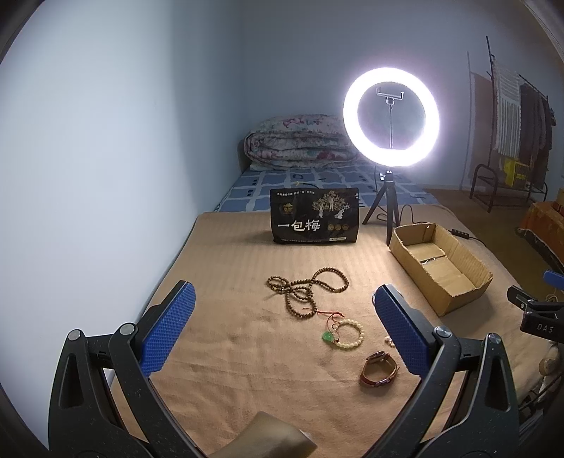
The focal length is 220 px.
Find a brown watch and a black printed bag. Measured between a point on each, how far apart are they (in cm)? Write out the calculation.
Brown watch: at (379, 368), depth: about 26.6 cm
Black printed bag: at (315, 216), depth: about 57.6 cm
Difference across the image: about 26.2 cm
Depth difference = 57.6 - 26.6 = 31.0 cm
Straight-line distance = sqrt(difference across the image^2 + depth difference^2) = sqrt(26.2^2 + 31.0^2) = 40.6 cm
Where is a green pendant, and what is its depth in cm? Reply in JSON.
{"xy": [328, 336], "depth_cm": 33.7}
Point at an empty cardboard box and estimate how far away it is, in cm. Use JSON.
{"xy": [440, 267], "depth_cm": 44.0}
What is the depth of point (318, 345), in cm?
32.5
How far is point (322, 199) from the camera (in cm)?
56.1
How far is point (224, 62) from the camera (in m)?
0.91
